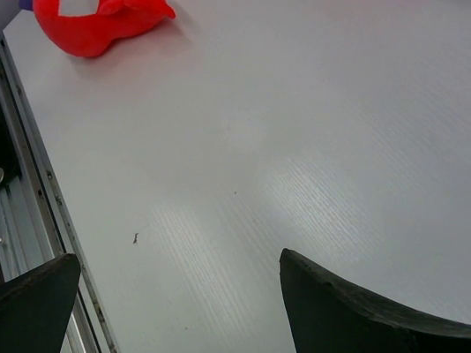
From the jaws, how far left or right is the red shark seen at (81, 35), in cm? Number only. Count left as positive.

13.7

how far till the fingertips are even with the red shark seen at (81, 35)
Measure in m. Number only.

0.396

